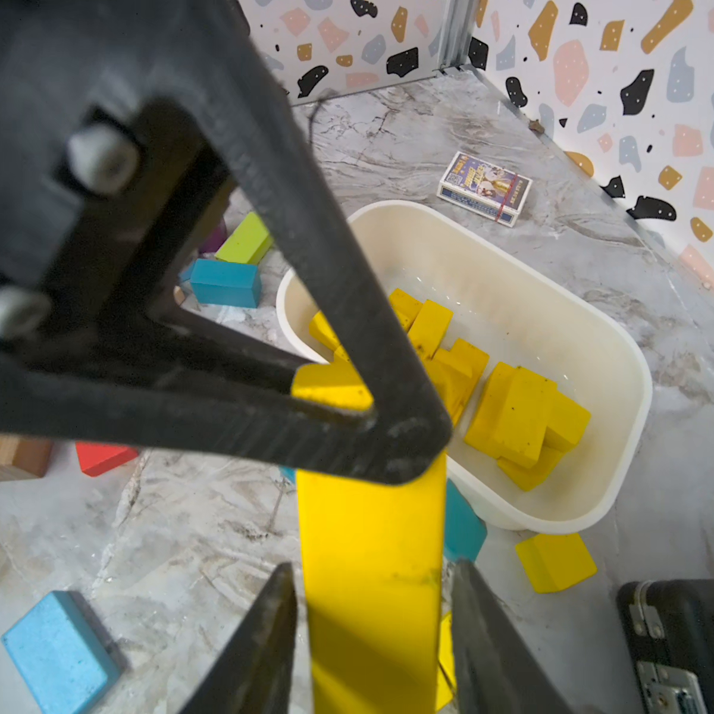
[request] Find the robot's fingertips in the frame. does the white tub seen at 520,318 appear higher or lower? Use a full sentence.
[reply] The white tub seen at 520,318 is higher in the frame.
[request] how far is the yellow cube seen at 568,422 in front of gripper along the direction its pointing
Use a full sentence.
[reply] The yellow cube seen at 568,422 lies ahead of the gripper tips, along the gripper axis, by 17.0 cm.
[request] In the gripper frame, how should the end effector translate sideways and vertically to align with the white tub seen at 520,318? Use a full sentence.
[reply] The sideways and vertical offset from the gripper's axis to the white tub seen at 520,318 is 11.8 cm to the right and 3.5 cm down.
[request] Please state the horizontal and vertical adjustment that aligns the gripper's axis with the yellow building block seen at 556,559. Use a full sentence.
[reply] Aligning the claw with the yellow building block seen at 556,559 in the gripper's own frame takes 10.8 cm to the right and 12.2 cm down.
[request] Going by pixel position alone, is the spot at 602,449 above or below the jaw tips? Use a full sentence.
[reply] In the image, the spot at 602,449 is above the jaw tips.
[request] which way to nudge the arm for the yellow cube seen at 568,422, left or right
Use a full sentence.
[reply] The lateral correction needed for the yellow cube seen at 568,422 is to the right.
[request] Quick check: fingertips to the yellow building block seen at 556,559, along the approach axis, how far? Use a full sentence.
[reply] Measured along the approach axis, the fingertips are short of the yellow building block seen at 556,559 by 10.3 cm.
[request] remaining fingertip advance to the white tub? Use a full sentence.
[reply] The along-axis distance from the fingertips to the white tub works out to 24.7 cm.
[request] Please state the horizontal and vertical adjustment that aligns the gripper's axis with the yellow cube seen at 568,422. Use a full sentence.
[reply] To line the gripper up with the yellow cube seen at 568,422 in its own frame, it should move 13.4 cm to the right and 7.7 cm down.
